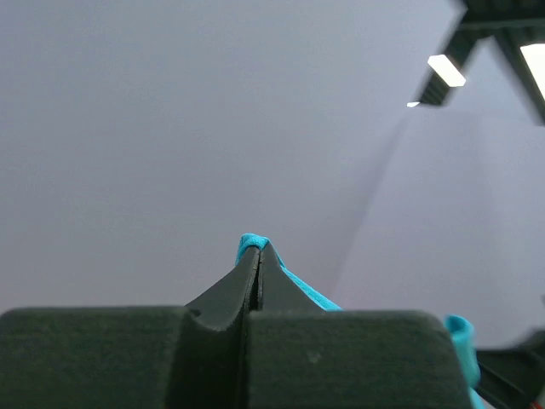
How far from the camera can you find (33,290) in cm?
59.4

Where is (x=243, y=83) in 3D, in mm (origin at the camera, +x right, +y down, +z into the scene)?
(-63, -248, 657)

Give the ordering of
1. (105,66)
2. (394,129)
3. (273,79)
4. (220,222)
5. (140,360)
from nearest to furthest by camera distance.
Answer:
(140,360) < (105,66) < (273,79) < (220,222) < (394,129)

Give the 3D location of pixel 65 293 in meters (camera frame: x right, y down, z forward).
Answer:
(-0.398, 0.161, 0.627)

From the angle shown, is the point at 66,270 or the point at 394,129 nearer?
the point at 66,270

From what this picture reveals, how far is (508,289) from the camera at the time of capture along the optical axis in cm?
76.1

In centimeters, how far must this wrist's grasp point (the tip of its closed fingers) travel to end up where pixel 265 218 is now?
67.7

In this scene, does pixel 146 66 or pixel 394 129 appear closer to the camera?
pixel 146 66

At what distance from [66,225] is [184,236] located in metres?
0.222

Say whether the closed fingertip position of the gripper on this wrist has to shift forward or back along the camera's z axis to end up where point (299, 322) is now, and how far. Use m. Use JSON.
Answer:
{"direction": "back", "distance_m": 0.117}

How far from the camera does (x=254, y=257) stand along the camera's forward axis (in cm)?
12.3

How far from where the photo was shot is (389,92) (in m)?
0.895

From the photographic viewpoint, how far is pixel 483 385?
1.120ft

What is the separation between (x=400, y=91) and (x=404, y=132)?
0.133 metres

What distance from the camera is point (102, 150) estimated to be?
0.569m

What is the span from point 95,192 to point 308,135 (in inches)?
18.74

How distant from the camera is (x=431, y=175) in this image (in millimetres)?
932

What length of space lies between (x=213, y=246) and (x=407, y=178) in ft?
1.957

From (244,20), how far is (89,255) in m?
0.526

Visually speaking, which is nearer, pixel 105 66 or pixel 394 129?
pixel 105 66

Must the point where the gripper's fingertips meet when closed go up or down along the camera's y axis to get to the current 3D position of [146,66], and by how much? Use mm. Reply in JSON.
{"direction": "up", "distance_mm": 256}

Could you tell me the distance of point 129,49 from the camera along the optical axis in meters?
0.528

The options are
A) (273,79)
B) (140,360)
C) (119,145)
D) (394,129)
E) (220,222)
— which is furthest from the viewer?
(394,129)

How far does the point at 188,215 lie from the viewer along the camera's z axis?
70.8cm

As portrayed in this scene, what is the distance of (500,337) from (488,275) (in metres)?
0.140

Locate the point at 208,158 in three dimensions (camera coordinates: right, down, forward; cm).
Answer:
(-13.6, -10.3, 68.1)

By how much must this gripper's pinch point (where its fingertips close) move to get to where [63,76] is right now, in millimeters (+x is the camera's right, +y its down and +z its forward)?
(-312, -218, 348)
